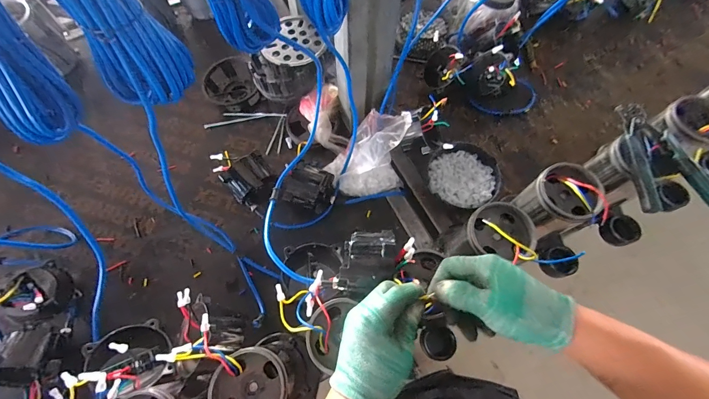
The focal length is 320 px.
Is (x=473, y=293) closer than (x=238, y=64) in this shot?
Yes

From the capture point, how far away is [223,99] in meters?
0.747

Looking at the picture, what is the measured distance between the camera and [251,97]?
735 mm

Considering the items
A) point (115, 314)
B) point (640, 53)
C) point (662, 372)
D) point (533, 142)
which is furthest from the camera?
point (640, 53)

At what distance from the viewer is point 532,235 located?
44.4cm

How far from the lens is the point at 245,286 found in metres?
0.599

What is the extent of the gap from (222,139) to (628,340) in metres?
0.746

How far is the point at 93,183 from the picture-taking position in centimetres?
68.8

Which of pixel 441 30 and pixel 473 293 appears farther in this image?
pixel 441 30

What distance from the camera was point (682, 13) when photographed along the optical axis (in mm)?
844

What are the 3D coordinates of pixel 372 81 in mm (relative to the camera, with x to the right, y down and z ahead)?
(34, -217, 587)

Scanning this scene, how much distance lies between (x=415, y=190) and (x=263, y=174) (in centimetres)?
30.8

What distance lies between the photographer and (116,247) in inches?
24.75

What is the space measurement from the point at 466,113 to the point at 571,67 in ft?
0.969

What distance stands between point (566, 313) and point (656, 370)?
0.076m

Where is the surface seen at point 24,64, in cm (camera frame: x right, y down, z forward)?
(-28.5, -11.6, 27.5)

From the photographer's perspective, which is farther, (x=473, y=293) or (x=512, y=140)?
(x=512, y=140)

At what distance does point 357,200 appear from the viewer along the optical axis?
650mm

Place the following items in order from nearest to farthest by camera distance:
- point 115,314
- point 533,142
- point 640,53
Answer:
point 115,314
point 533,142
point 640,53

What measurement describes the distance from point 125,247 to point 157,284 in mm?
105

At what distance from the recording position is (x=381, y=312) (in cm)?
33.1

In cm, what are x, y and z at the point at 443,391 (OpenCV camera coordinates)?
(13.3, 28.7, 47.6)

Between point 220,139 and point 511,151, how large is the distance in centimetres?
64.9
